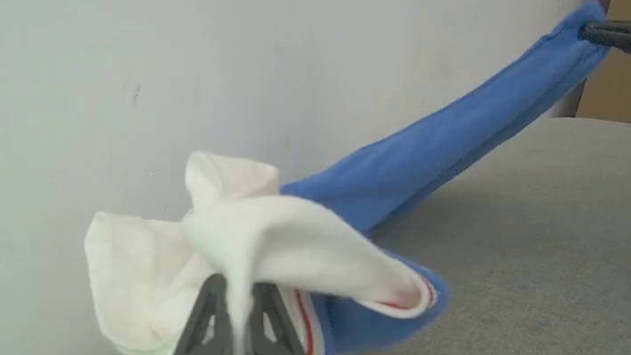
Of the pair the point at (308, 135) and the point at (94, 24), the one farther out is the point at (308, 135).
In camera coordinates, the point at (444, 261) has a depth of 31.4 centimeters.
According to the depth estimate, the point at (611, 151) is 49.9 centimeters from the camera.
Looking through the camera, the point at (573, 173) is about 44.9 centimeters away.
